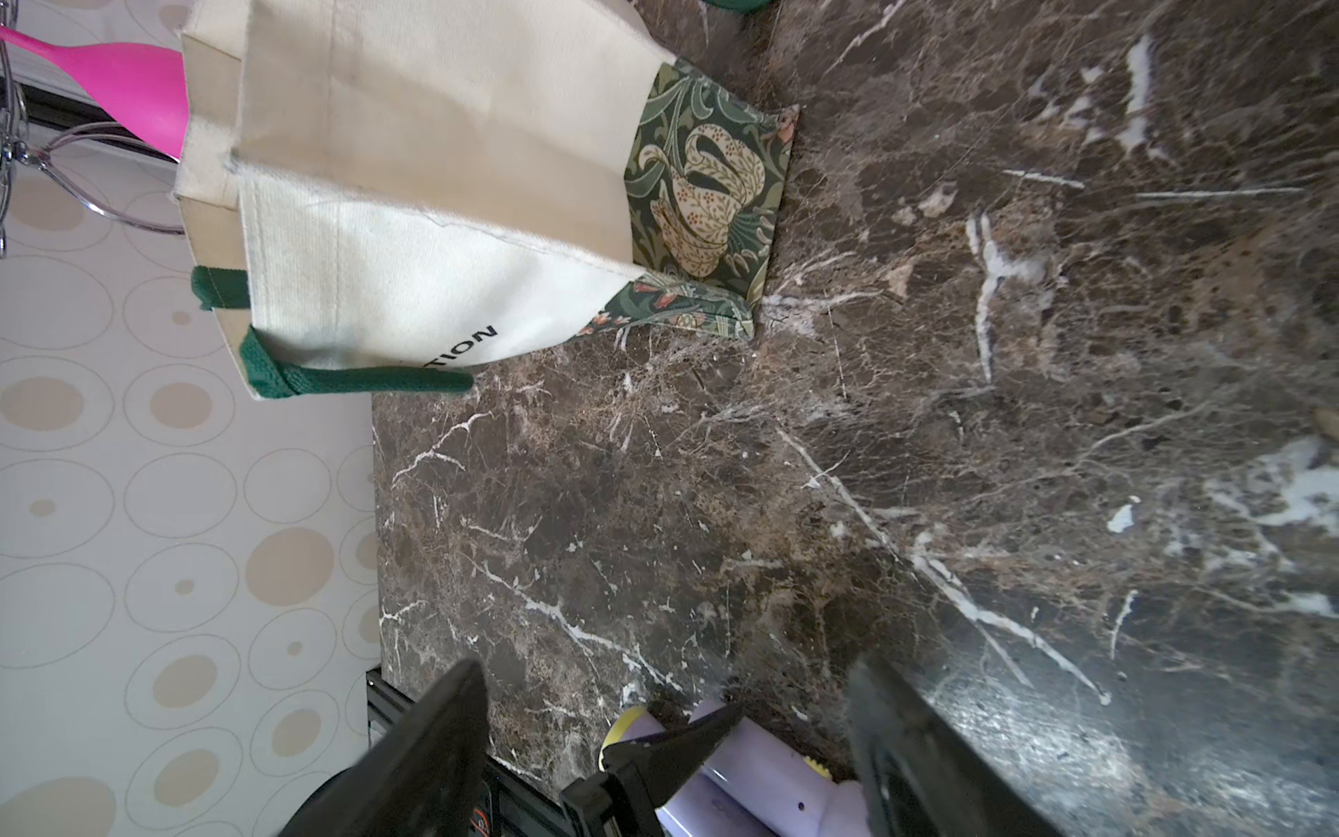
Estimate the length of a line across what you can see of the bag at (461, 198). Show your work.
Actual size ≈ 39.3 cm
Edges: (178, 198), (780, 198)
Apparent size = 780 - 178 = 602 px
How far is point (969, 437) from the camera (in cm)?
21.6
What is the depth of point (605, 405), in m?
0.379
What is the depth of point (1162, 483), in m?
0.175
